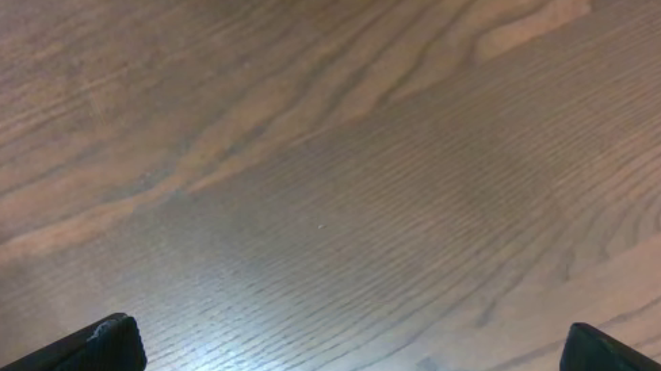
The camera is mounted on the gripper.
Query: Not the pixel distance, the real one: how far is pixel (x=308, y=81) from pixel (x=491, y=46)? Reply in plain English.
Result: Between pixel (x=308, y=81) and pixel (x=491, y=46), the distance is 13.4 centimetres.
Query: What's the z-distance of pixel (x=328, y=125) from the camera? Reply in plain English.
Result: In camera coordinates, pixel (x=328, y=125) has a depth of 30.0 centimetres.
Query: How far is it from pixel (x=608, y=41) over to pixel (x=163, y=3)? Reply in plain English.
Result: The vector from pixel (x=608, y=41) to pixel (x=163, y=3) has a length of 31.9 centimetres.
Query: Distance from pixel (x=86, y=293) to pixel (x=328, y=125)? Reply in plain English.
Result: Pixel (x=328, y=125) and pixel (x=86, y=293) are 19.1 centimetres apart.
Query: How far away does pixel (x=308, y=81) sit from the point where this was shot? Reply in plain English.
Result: Pixel (x=308, y=81) lies at roughly 29.9 centimetres from the camera.
